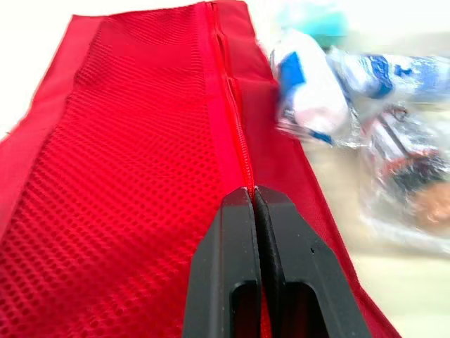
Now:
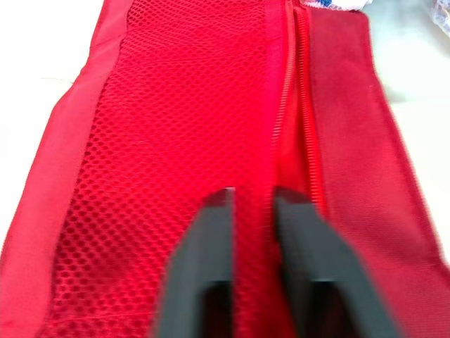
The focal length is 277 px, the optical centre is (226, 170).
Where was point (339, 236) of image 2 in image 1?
on the gripper
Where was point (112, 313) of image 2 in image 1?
out of view
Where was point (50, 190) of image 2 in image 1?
out of view
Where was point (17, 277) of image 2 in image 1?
out of view
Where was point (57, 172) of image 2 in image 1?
out of view
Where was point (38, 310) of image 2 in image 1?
out of view
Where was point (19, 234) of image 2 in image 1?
out of view
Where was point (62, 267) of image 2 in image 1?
out of view
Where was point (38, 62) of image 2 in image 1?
out of view
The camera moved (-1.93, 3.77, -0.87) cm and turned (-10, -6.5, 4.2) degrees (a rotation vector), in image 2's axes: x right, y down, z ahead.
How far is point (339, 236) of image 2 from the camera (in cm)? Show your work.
In image 1: it moves with the camera, so can't triangulate
Estimated depth ≈ 6.5 cm
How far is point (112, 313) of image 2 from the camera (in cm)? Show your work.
In image 1: out of view, so can't triangulate
Estimated depth ≈ 8.8 cm
